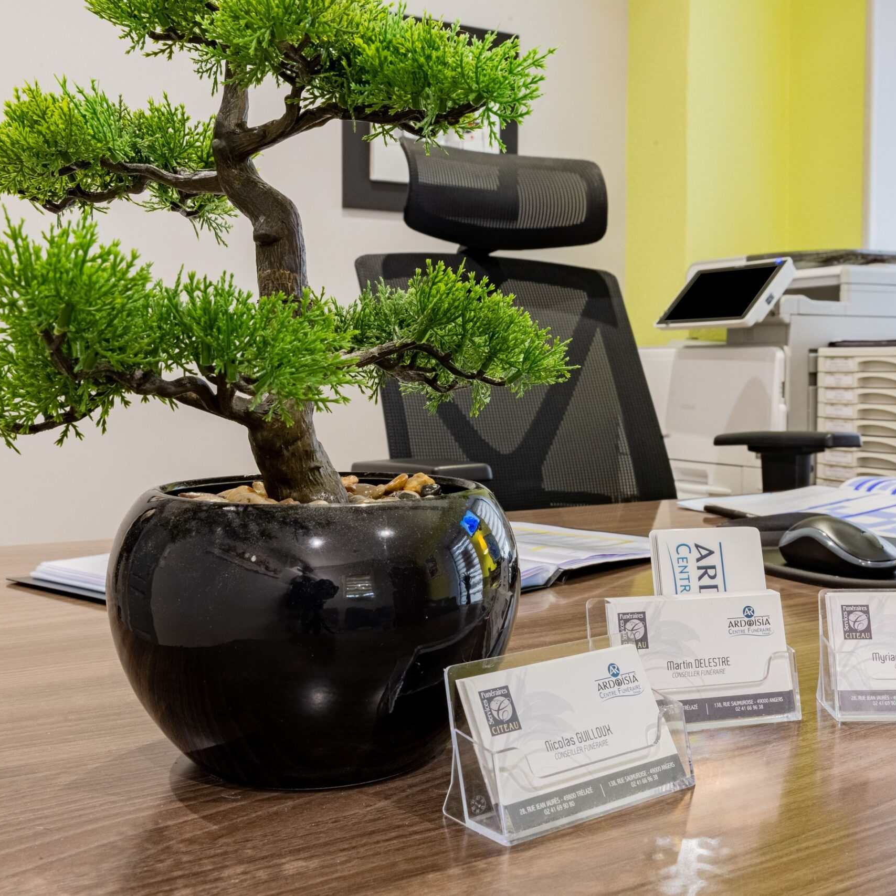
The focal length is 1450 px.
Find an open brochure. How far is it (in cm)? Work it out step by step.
Location: (534, 560)
Opposite edges: (23, 582), (646, 550)
Apparent span = √((646 - 23)² + (582 - 550)²) = 624 px
True span ≈ 44.4 cm
Depth = focal length × true span / apparent span = 1450 × 44.4 / 624 = 103.2 cm
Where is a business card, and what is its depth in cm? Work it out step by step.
Location: (567, 738)
Opposite edges: (462, 748), (667, 727)
Apparent span = √((667 - 462)² + (748 - 727)²) = 206 px
True span ≈ 8.3 cm
Depth = focal length × true span / apparent span = 1450 × 8.3 / 206 = 58.4 cm
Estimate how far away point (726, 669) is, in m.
0.678
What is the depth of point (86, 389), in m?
0.535
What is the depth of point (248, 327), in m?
0.534
